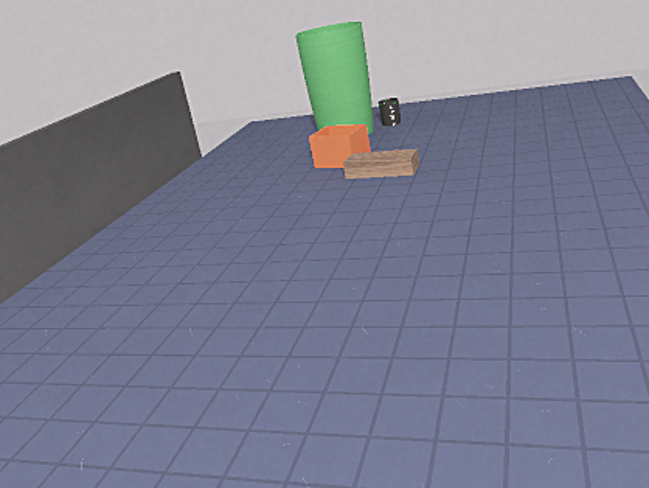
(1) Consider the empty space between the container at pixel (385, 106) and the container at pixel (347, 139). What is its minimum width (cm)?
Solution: 15 cm
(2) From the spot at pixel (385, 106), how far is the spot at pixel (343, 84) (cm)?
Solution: 10 cm
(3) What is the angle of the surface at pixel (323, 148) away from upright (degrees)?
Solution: 0°
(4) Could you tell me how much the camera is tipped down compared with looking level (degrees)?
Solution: 24°
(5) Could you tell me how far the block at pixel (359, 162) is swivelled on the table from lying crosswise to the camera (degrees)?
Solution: 20°
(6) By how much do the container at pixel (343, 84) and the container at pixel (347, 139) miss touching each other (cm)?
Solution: 7 cm
